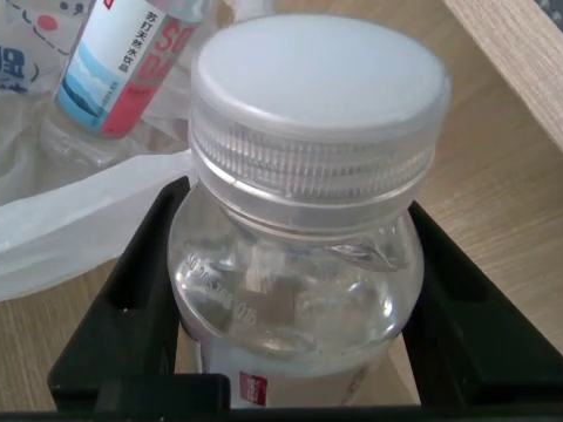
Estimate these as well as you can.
Input: Pick the nearer of the surface at (79,291) and the surface at (494,190).
A) the surface at (494,190)
B) the surface at (79,291)
Output: B
Input: What's the camera's distance to the surface at (82,84)?
A) 13 in
B) 9 in
Output: B
Input: Length of the straight line joining the surface at (494,190) and the surface at (82,84)?
A) 6 in
B) 4 in
C) 13 in
D) 8 in
Output: C
Input: Please report the distance between the lens and the surface at (540,269).
A) 7 in
B) 22 in
C) 12 in
D) 4 in
Output: C
Input: What's the range from the camera to the surface at (90,276)?
A) 14 in
B) 9 in
Output: B
Input: What is the Euclidean distance between the surface at (39,32) and the surface at (90,276)?
A) 8 in
B) 5 in
C) 12 in
Output: A
